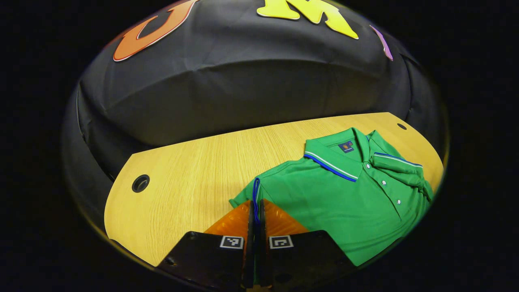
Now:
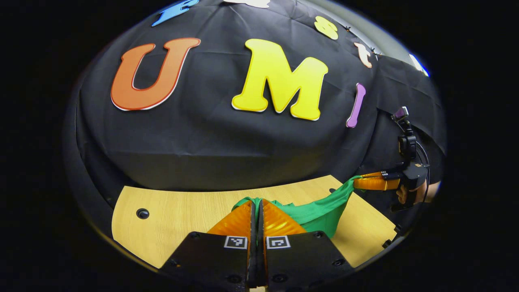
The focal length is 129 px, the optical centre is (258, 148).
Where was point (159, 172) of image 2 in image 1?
[169, 111]
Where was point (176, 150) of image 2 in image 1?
[191, 67]
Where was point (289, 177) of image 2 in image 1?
[353, 106]
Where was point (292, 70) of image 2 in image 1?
out of view
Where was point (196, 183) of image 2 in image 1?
[226, 116]
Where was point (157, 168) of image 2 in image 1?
[166, 105]
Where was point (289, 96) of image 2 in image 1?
[318, 12]
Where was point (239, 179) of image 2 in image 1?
[292, 102]
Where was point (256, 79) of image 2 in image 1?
out of view
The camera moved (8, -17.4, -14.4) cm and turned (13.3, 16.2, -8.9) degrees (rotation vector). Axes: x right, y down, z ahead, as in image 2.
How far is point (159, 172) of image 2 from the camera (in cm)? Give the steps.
Match in image 1: (169, 111)
Lens distortion: too large to triangulate
Estimated depth ≈ 33.6 cm
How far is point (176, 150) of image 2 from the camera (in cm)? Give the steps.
Match in image 1: (191, 67)
Lens distortion: too large to triangulate
Estimated depth ≈ 33.3 cm
